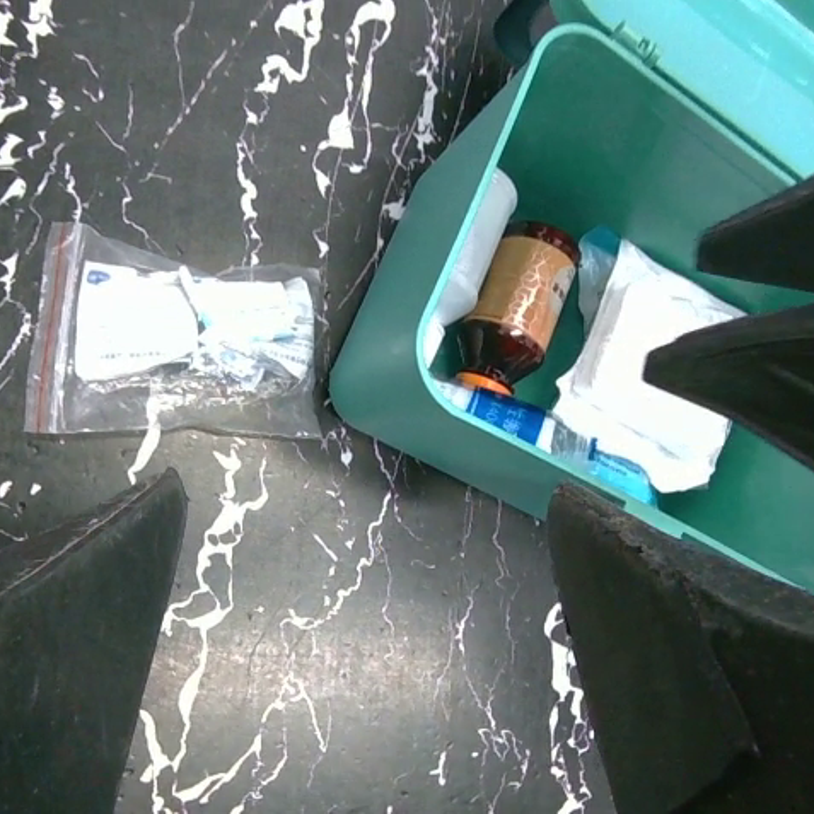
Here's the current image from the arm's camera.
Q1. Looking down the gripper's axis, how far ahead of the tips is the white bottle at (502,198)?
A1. 200 mm

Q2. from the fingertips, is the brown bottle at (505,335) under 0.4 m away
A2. yes

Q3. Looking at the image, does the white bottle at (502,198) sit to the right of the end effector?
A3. yes

